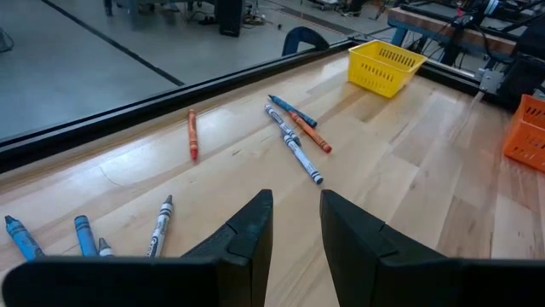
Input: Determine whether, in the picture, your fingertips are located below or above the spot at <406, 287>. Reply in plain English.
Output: The fingertips appear above the spot at <406, 287> in the picture.
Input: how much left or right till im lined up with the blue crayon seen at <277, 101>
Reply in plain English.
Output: The arm's lateral step to align the jaws with the blue crayon seen at <277, 101> is 0.3in to the left.
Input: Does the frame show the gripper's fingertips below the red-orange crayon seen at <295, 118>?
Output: Yes.
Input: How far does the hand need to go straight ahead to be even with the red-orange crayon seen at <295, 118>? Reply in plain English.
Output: Along where the gripper points, the separation between its tips and the red-orange crayon seen at <295, 118> is 10.7in.
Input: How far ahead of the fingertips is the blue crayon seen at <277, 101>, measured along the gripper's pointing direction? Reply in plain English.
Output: Measured along the approach axis, the fingertips are short of the blue crayon seen at <277, 101> by 12.2in.
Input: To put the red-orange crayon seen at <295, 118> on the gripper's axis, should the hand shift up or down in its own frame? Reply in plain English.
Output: In the gripper's own frame, the vertical direction toward the red-orange crayon seen at <295, 118> is down.
